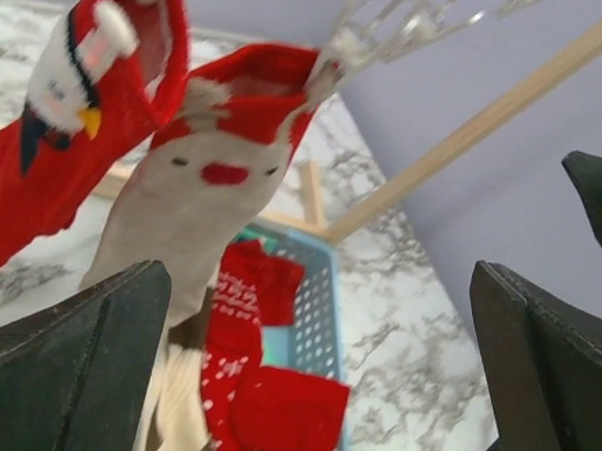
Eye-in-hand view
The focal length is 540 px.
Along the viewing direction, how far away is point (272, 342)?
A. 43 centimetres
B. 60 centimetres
B.
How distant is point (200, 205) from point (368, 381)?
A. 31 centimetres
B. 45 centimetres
B.
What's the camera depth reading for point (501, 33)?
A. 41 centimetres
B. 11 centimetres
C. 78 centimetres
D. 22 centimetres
C.
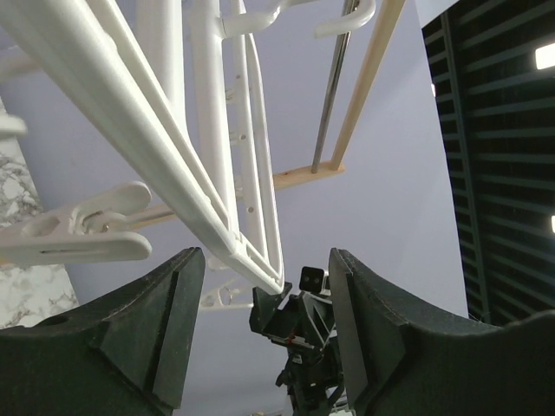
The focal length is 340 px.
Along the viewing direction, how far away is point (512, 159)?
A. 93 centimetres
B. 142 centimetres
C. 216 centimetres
C.
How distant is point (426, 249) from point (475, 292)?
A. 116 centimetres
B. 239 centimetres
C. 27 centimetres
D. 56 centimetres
B.
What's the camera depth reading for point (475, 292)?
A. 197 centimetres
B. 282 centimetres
B.
